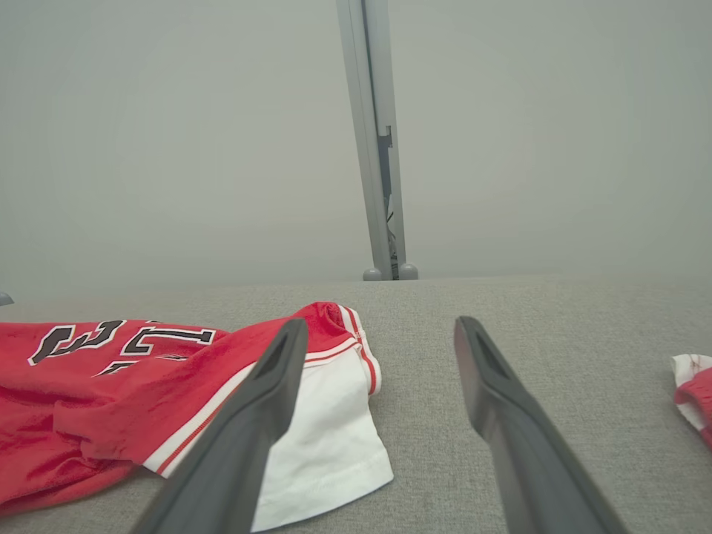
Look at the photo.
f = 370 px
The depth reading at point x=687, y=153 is 56.7 cm.
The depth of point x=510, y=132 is 60.9 cm.
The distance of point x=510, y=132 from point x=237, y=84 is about 46.0 cm.
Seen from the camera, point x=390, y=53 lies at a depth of 59.4 cm.
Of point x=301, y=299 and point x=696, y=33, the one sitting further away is point x=696, y=33.
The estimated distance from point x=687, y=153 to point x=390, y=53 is 50.5 cm.
